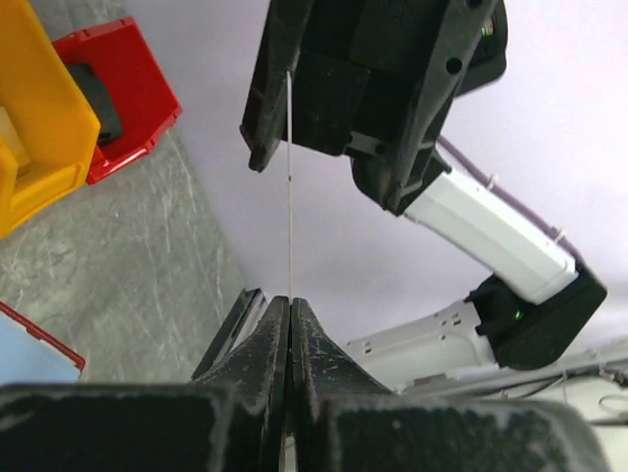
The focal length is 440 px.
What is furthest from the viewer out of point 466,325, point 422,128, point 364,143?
point 466,325

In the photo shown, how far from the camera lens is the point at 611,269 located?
71.8 centimetres

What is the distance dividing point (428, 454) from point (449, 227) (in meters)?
0.370

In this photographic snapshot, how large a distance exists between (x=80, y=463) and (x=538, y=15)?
2.389ft

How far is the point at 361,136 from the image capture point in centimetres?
25.3

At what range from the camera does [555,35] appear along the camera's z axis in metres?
0.612

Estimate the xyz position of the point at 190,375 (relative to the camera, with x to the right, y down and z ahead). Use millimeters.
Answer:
(-150, 170, 523)

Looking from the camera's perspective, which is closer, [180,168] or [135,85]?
[135,85]

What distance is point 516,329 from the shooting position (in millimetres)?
434

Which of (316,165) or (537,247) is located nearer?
(537,247)

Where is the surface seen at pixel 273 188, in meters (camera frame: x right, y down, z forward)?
(-0.071, -0.083, 0.768)

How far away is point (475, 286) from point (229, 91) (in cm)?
53.5

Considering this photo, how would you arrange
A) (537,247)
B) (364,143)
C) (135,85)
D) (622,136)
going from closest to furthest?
(364,143)
(537,247)
(135,85)
(622,136)

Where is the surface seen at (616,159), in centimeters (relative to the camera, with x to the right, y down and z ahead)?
(44.1, -11.2, 66.0)

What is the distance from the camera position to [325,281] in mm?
817

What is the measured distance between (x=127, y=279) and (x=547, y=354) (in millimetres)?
441

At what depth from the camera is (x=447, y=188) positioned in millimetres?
358

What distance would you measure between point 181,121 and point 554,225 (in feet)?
2.077

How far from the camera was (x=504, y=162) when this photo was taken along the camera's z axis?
68.4cm

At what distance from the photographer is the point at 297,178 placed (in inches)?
29.80

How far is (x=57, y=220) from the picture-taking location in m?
0.396

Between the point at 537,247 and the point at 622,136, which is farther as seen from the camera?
the point at 622,136

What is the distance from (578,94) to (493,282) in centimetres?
34.5
